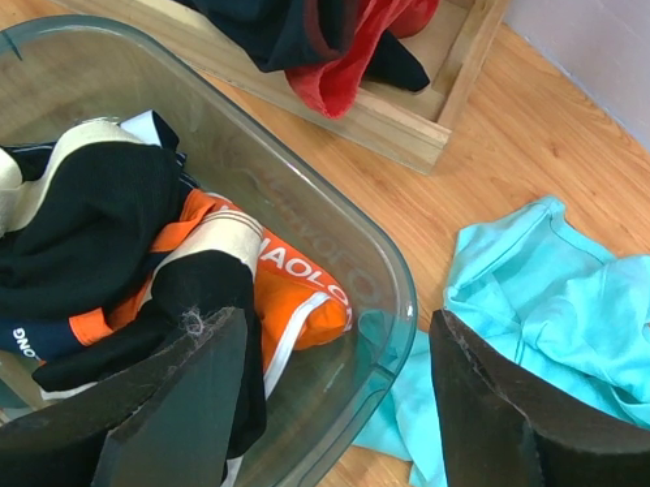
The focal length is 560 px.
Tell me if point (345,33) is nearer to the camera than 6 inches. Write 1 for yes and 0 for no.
0
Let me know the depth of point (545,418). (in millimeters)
75 millimeters.
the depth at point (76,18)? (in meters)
0.425 meters.
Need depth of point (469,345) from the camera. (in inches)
4.4 inches.
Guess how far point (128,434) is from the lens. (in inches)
3.0 inches.
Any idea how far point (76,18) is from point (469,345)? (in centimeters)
42.2 centimeters.
